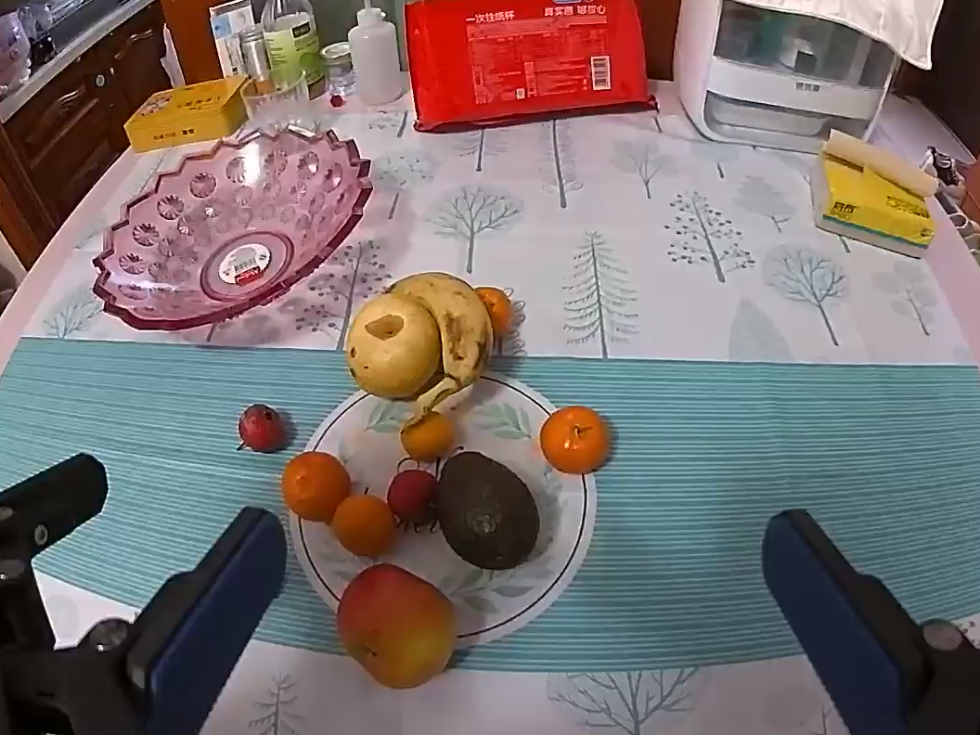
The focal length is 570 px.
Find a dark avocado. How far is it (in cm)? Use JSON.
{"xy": [483, 505], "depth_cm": 31.0}
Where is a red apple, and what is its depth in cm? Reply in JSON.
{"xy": [395, 623], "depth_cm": 25.4}
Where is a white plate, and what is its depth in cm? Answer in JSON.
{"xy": [499, 418], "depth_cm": 40.0}
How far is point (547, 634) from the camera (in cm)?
30.5
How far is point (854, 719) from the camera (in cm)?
6.5
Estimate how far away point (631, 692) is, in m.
0.282
